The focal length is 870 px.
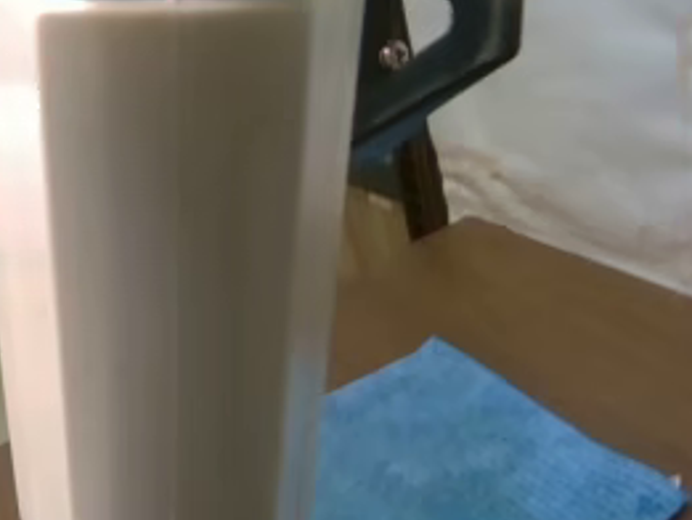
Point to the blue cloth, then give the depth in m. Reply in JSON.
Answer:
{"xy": [483, 494], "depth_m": 0.649}

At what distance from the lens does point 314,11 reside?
53mm

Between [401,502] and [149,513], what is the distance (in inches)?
24.40

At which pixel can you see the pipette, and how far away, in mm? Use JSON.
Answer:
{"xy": [168, 256], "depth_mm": 55}

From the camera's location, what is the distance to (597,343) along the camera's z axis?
784 mm

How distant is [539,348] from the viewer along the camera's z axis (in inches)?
31.43

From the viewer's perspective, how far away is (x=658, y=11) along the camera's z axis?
71.7 centimetres

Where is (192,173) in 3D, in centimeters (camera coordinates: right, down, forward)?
(-1.0, -0.5, 5.3)

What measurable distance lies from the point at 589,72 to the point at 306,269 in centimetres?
78.6

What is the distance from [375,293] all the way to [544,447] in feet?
1.096

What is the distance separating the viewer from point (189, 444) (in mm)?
62

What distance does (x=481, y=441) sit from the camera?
27.59 inches

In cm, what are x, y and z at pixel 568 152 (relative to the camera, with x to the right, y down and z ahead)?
(19.9, -9.9, 87.1)

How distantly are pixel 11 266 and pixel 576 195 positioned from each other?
86.0 cm

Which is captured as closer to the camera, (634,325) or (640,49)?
(640,49)

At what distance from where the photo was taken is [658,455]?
0.651 meters

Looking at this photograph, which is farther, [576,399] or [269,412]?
[576,399]

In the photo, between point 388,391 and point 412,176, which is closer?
point 388,391

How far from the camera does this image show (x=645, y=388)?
2.352 feet
